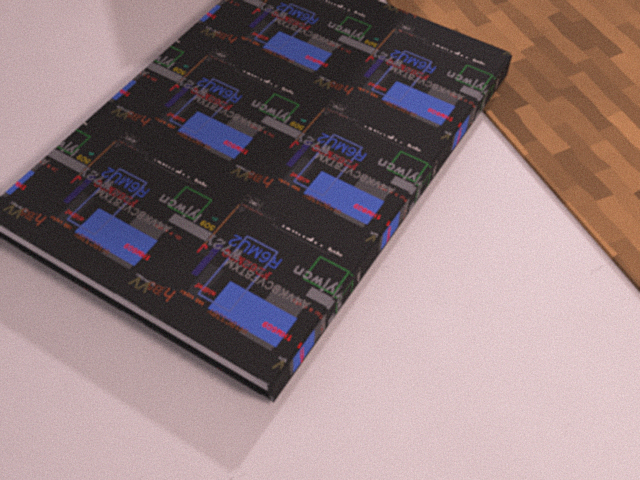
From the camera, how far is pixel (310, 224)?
27.3 centimeters
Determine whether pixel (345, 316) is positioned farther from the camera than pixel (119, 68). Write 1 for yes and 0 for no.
0
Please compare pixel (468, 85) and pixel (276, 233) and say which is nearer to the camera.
Pixel (276, 233)
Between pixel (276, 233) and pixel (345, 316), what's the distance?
3.7 centimeters
